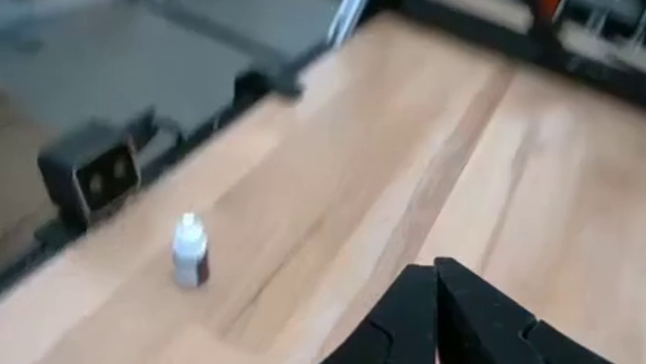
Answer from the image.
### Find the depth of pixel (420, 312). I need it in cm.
about 7.7 cm

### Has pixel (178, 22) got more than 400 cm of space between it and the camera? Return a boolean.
false

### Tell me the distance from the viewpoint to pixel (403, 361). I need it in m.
about 0.062 m

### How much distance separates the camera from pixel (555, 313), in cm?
about 31.3 cm

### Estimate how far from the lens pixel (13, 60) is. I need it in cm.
about 197.4 cm

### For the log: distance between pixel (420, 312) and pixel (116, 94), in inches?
about 78.3 in

